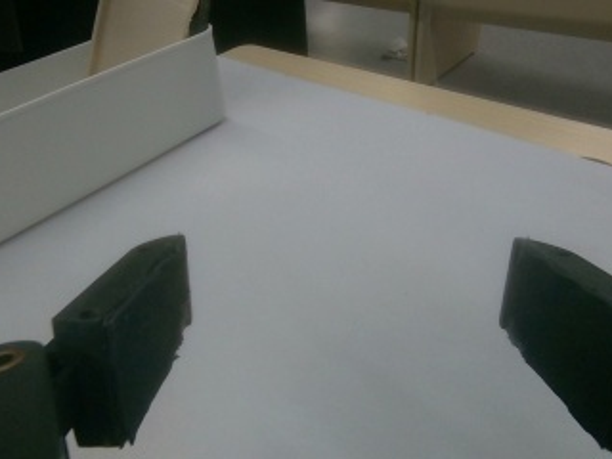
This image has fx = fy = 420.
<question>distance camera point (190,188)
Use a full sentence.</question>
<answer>The camera is separated from point (190,188) by 14.4 inches.</answer>
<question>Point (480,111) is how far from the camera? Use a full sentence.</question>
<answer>Point (480,111) lies at roughly 17.5 inches from the camera.</answer>
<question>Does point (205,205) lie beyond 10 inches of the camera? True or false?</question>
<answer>True.</answer>
